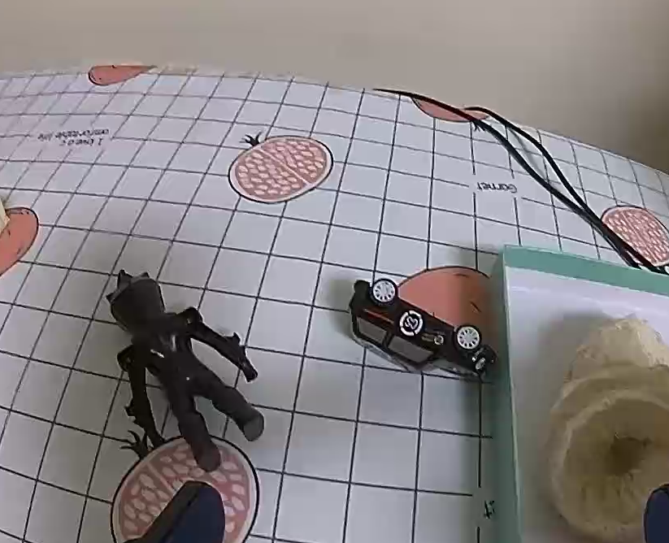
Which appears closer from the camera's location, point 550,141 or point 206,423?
point 206,423

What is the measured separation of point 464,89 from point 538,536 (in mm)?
395

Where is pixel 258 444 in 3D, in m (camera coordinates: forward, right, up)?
(0.211, -0.036, -0.075)

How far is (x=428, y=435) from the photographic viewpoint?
0.22m

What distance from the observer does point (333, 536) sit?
0.19 m

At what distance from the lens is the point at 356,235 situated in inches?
11.49

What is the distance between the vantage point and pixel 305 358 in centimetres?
23.9

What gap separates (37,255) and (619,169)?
1.430ft

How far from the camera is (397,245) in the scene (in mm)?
290

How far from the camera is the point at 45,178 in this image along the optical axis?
31.1 centimetres

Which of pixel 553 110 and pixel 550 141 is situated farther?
pixel 553 110

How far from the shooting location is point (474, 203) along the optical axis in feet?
1.04

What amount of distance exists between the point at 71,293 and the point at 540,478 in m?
0.26

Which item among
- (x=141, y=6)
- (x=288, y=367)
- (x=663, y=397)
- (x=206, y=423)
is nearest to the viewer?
(x=663, y=397)

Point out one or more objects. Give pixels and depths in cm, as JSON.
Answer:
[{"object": "grid tablecloth", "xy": [353, 476], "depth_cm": 20.4}]

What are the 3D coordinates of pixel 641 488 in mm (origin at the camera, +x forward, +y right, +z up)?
(174, 133, -94)

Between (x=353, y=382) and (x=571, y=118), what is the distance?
1.210ft

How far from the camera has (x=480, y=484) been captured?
0.669 ft
